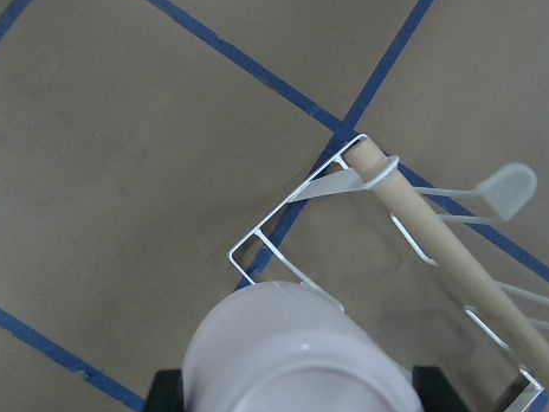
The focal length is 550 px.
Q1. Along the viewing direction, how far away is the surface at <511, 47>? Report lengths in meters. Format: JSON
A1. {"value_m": 0.428}

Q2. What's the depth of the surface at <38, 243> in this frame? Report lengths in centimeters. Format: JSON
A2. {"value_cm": 36.4}

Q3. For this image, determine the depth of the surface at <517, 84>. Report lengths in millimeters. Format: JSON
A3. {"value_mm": 427}

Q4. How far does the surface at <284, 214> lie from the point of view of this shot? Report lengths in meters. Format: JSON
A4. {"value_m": 0.392}

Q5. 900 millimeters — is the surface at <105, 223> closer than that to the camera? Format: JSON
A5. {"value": true}

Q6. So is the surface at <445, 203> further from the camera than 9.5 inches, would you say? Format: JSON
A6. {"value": true}

